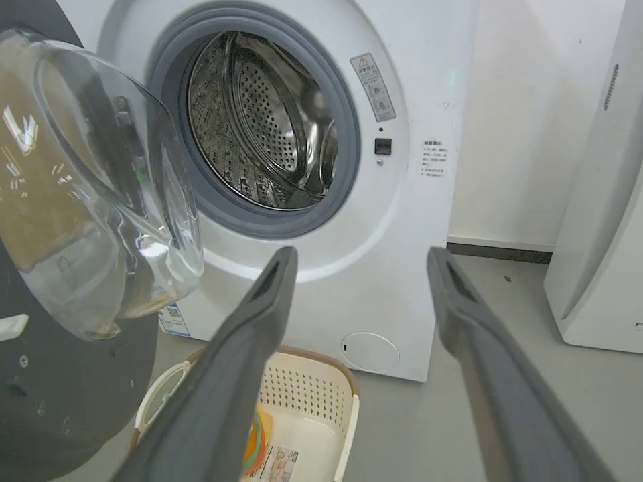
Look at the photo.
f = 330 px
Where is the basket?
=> The basket is on the floor in front of the washing machine.
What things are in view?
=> Washing machine, basket, gripper fingers, floor, wall
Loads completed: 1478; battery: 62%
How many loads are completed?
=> 1478 loads have been completed.
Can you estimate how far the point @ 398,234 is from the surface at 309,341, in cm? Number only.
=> 30.8
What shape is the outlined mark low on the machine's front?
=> Oval
